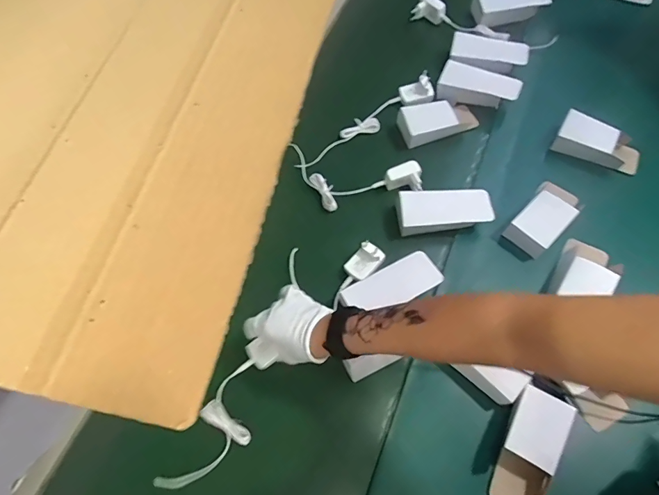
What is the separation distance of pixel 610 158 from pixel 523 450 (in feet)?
1.645

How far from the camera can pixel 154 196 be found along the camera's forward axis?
203 mm

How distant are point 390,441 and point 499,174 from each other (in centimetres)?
52.5

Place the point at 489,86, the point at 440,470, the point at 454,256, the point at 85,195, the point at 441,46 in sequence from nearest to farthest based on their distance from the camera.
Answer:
1. the point at 85,195
2. the point at 440,470
3. the point at 454,256
4. the point at 489,86
5. the point at 441,46

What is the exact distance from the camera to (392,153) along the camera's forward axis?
2.501 ft

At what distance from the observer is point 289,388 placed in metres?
0.574

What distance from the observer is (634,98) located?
87.2 cm

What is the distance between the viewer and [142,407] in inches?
6.52

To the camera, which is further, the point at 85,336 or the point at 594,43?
the point at 594,43

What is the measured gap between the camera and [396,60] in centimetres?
91.3

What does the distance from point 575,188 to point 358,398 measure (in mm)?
522

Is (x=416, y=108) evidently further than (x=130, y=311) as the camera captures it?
Yes

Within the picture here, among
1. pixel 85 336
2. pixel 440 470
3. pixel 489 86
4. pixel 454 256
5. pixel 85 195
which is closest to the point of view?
pixel 85 336

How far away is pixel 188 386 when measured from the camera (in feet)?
0.562

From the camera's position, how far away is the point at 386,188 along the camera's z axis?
720 millimetres

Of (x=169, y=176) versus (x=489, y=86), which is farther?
(x=489, y=86)

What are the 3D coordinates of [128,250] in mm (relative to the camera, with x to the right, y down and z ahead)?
(-93, 1, 190)

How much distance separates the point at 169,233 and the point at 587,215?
2.453ft

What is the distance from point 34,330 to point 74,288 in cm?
2.2

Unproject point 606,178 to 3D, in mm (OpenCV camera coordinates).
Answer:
(480, -120, 707)

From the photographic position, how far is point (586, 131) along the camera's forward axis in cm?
69.7

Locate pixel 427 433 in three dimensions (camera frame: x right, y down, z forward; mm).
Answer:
(134, 253, 556)

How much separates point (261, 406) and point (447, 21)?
0.853m
